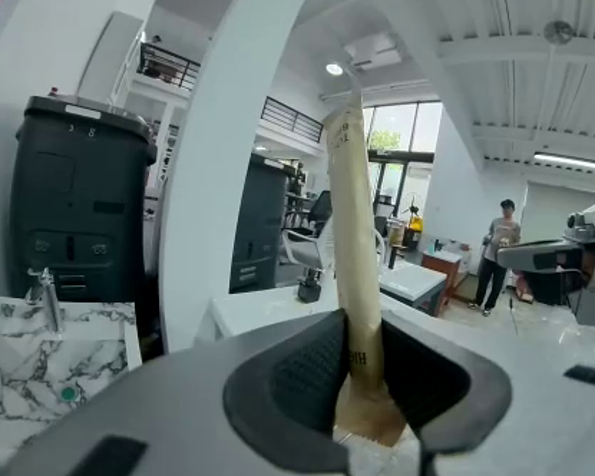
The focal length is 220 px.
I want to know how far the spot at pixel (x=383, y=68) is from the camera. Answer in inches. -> Around 178.2 in.
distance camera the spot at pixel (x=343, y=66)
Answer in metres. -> Around 4.798 m.
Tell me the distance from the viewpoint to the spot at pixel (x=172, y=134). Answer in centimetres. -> Around 454.2 cm.
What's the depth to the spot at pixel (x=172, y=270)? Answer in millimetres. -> Around 634 mm.
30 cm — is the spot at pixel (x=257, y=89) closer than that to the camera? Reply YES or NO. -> NO.
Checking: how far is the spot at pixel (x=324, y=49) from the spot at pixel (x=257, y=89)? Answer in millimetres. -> Around 5936 mm.
